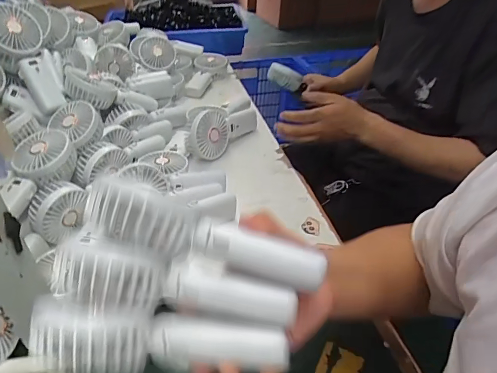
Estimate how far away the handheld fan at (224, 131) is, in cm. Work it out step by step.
Edges: (189, 129), (256, 129)
True size ≈ 13.0 cm
Size in pixels = 256 - 189 = 67 px
Focal length ≈ 370 px
Distance = focal length * true size / size in pixels = 370 * 13.0 / 67 = 71.8 cm
